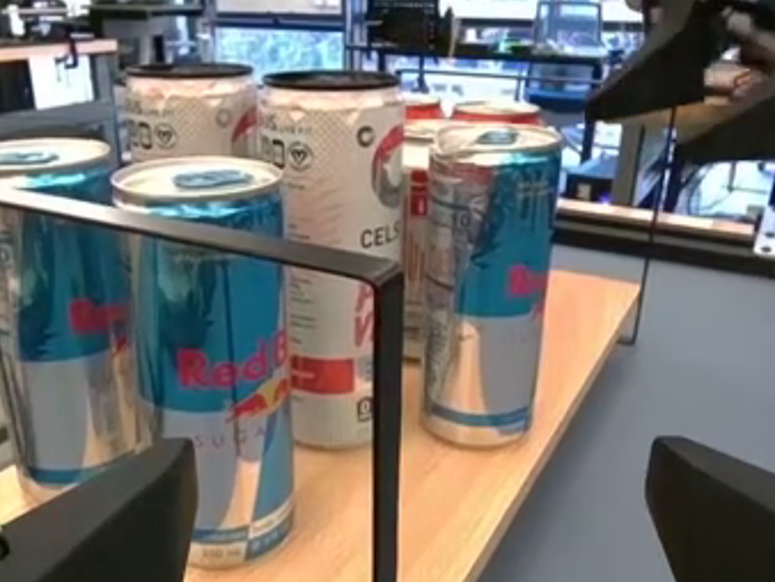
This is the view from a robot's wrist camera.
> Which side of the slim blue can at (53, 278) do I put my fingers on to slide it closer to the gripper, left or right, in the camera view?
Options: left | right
left
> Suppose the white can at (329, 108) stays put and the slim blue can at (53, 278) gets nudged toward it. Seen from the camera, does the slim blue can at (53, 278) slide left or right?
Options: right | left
right
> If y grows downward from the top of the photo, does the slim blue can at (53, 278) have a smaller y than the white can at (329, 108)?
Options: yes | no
no
